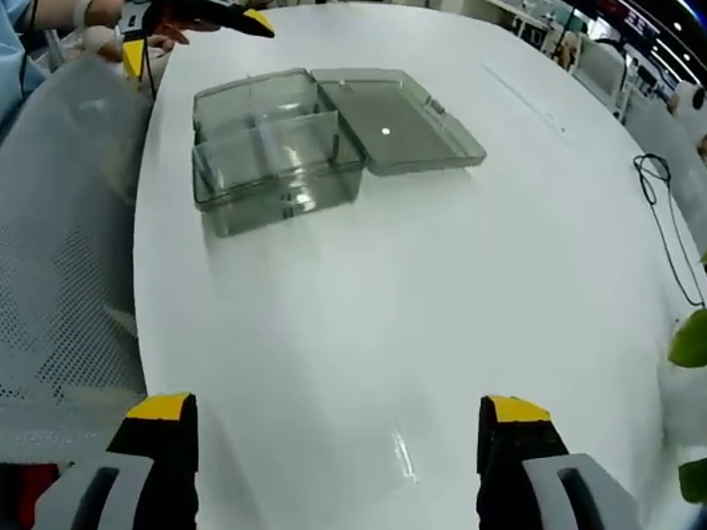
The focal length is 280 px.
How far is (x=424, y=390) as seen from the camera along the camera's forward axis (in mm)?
160

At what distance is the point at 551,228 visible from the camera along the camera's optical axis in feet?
0.760

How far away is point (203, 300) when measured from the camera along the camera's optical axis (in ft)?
0.566

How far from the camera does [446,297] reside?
0.620ft

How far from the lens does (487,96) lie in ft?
1.112

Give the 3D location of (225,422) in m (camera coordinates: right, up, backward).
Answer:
(-0.077, -0.096, -0.140)

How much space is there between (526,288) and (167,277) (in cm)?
28.1

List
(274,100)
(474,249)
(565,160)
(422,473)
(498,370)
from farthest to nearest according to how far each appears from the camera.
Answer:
(565,160) > (274,100) > (474,249) > (498,370) > (422,473)

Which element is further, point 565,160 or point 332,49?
point 332,49

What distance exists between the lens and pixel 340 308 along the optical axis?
18.0 cm

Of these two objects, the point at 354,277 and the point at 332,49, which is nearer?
the point at 354,277

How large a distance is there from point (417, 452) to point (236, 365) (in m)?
0.125

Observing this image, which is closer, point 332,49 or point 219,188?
point 219,188

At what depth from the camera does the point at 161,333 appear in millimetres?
158

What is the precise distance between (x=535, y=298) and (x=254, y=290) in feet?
0.711

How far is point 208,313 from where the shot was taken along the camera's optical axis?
0.554 feet

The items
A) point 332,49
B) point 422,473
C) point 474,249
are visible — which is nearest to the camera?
point 422,473

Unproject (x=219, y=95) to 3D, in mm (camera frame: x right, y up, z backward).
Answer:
(-131, 171, -220)

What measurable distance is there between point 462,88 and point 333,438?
45.0cm

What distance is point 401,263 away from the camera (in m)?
0.198

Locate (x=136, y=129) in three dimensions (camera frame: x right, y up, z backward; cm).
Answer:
(-28.5, 18.5, -26.0)

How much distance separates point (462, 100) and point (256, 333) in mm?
375

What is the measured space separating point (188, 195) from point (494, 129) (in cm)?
35.1
